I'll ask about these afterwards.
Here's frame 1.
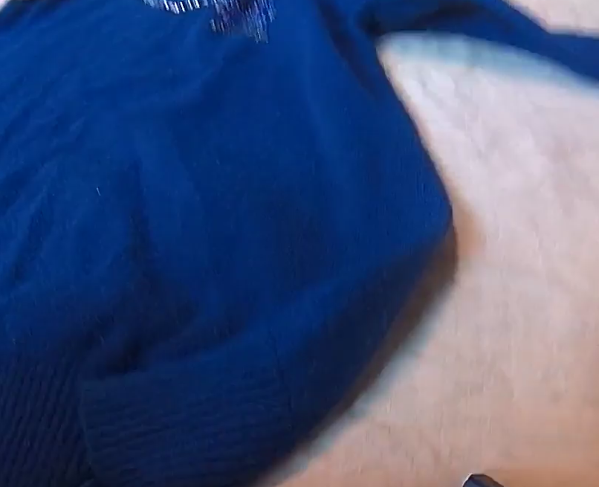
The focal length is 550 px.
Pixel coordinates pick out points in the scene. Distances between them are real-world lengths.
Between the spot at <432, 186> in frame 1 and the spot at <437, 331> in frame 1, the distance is 6.5 centimeters.
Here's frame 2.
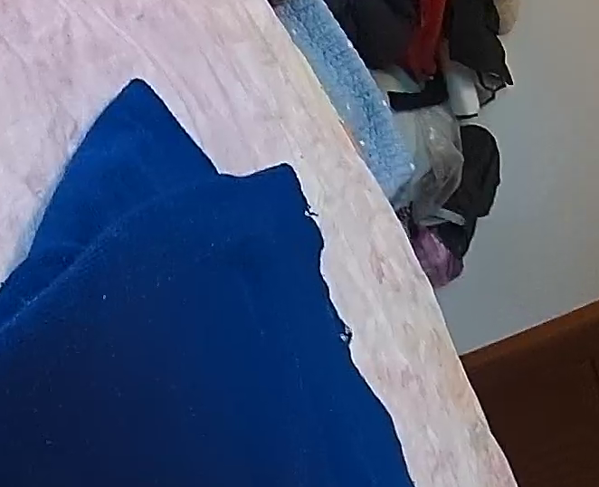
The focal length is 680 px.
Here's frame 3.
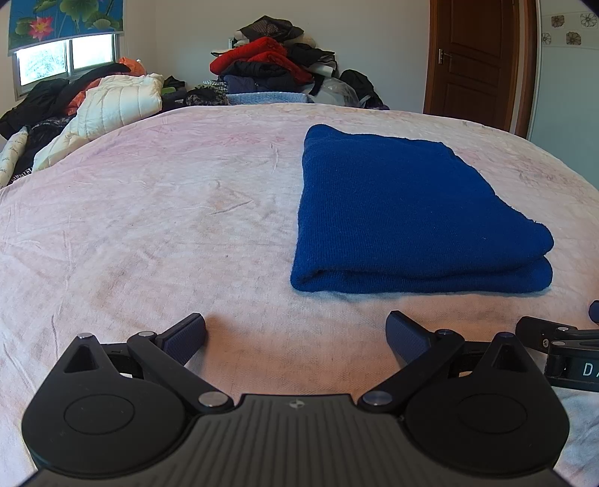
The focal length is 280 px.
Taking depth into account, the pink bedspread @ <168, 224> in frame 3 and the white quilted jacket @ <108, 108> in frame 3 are 69.2 centimeters apart.
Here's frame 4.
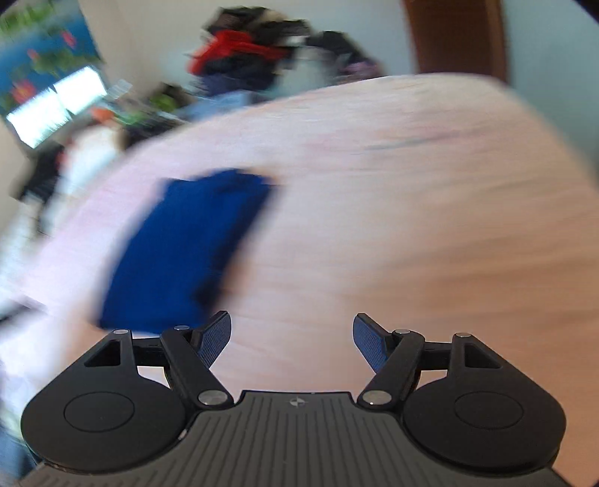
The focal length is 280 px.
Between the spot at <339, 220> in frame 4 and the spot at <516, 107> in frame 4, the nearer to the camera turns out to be the spot at <339, 220> in frame 4.
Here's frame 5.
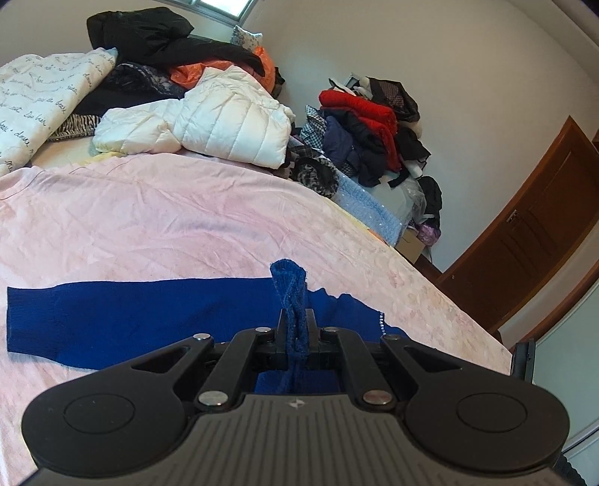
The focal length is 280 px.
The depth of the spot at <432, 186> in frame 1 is 21.3 centimeters.
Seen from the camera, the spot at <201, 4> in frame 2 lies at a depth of 44.3 centimeters.
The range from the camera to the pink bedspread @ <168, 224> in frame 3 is 22.4 centimeters.
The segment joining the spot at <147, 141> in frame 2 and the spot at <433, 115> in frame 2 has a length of 170.6 centimeters.
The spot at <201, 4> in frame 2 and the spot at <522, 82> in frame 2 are 196.3 centimeters apart.
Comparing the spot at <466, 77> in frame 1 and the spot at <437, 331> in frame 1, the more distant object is the spot at <466, 77> in frame 1.
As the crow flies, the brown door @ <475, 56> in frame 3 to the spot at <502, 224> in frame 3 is 254.8 centimeters.
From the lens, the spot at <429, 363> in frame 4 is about 8.0 centimeters away.
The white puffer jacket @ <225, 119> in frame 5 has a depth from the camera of 58.2 centimeters.
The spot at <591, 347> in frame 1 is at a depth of 16.4 centimeters.
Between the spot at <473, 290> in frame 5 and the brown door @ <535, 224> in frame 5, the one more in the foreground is the brown door @ <535, 224> in frame 5.
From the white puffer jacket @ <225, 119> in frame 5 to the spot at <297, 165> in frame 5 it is 26.1 centimeters.
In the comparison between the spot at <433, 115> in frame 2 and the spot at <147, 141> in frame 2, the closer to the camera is the spot at <147, 141> in frame 2.
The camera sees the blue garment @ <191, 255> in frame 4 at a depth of 30.3 centimeters.
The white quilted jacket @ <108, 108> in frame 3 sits 60.6 centimeters from the camera.
